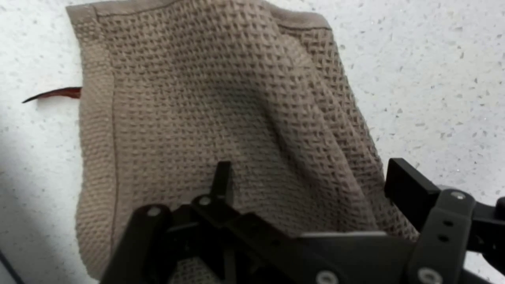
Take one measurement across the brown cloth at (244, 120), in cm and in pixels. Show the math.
Real span ≈ 14.8 cm
Edge pixels: (81, 142), (356, 106)
Span in the image = √((356 - 81)² + (142 - 106)²) = 277 px
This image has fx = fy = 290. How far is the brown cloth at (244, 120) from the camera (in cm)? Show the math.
Distance from the camera = focal length × real span / span in the image = 290 × 14.8 / 277 = 15.5 cm
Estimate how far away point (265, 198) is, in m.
0.17
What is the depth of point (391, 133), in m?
0.17
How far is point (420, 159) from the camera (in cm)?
17.2
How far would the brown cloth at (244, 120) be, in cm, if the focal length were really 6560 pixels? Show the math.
Distance from the camera = focal length × real span / span in the image = 6560 × 14.8 / 277 = 350.5 cm
